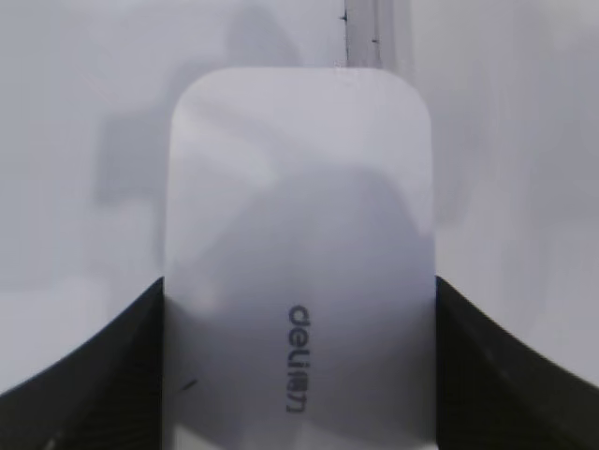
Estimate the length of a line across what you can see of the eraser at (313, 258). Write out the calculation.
Physical size: about 6.1 cm
Edge pixels: (165, 258), (433, 258)
Size in the image = 433 - 165 = 268 px
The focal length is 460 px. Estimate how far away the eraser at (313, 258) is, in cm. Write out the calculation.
Depth = focal length * physical size / size in the image = 460 * 6.1 / 268 = 10.5 cm
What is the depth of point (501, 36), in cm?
18.2
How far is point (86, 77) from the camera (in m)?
0.17
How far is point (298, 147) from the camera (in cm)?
10.4
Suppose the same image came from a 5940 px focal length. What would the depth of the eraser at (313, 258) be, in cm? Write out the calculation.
Depth = focal length * physical size / size in the image = 5940 * 6.1 / 268 = 135.2 cm
